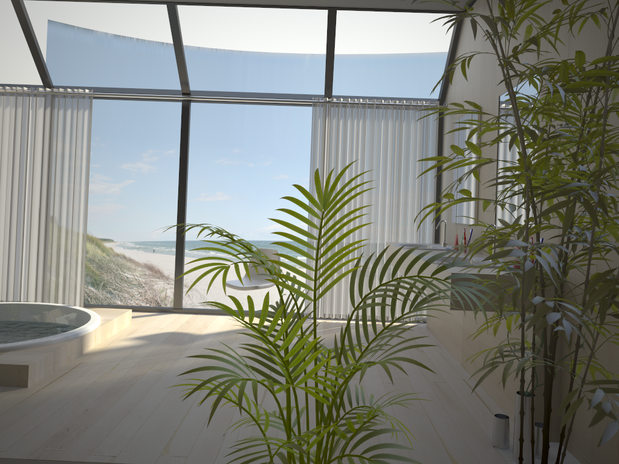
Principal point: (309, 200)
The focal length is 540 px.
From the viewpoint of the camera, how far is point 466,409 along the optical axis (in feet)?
9.46

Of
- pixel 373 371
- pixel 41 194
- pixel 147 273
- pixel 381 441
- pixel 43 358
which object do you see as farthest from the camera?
pixel 147 273

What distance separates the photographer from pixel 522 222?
3072 millimetres

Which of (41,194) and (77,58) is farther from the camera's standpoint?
(77,58)

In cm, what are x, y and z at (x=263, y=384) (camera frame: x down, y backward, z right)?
(45, -130, -11)

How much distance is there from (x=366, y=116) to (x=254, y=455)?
3.42 metres

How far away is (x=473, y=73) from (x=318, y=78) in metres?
11.6

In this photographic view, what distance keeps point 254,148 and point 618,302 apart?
14.5 meters

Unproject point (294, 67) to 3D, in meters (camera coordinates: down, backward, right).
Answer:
(-3.83, -15.51, -0.45)

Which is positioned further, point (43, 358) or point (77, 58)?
point (77, 58)

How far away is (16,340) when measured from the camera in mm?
3864

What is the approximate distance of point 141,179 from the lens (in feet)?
48.2

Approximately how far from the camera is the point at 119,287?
47.4ft

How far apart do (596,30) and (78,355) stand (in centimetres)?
355

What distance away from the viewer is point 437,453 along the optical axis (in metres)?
2.35

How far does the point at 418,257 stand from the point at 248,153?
14.2 m

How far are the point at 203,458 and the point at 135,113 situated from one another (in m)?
13.6

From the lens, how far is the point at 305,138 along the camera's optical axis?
15459mm

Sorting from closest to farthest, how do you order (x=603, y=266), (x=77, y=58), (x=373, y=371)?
1. (x=603, y=266)
2. (x=373, y=371)
3. (x=77, y=58)

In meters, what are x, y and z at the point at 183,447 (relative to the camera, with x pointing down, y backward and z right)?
(1.07, -2.31, -0.54)

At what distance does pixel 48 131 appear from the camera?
5.12 m

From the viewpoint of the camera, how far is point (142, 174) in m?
14.7

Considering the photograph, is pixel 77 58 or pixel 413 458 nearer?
pixel 413 458
